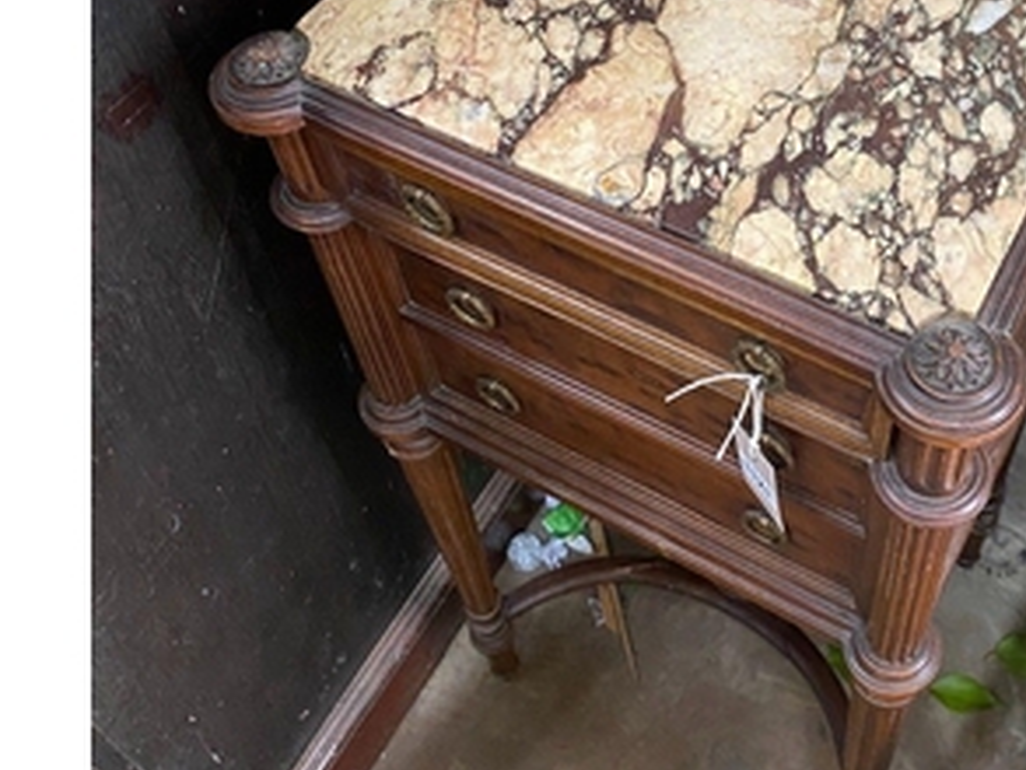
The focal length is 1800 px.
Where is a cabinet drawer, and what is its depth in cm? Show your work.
Pixel: (618, 292)
Endpoints: (337, 152), (870, 411)
Size in the image = √((870 - 337)² + (411 - 152)²) = 593 px
Actual size ≈ 32.0 cm
Depth = focal length × actual size / size in the image = 1800 × 32.0 / 593 = 97.1 cm
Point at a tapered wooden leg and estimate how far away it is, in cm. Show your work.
Pixel: (446, 523)
Endpoints: (369, 393), (513, 673)
Size in the image = √((513 - 369)² + (673 - 393)²) = 315 px
Actual size ≈ 23.1 cm
Depth = focal length × actual size / size in the image = 1800 × 23.1 / 315 = 132.0 cm
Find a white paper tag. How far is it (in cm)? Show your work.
Pixel: (747, 439)
Endpoints: (719, 372), (782, 530)
Size in the image = √((782 - 719)² + (530 - 372)²) = 170 px
Actual size ≈ 9.3 cm
Depth = focal length × actual size / size in the image = 1800 × 9.3 / 170 = 98.5 cm
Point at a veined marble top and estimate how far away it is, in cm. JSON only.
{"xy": [758, 19], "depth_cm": 100.6}
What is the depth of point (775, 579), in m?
1.110
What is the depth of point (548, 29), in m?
1.004
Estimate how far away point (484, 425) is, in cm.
119.6
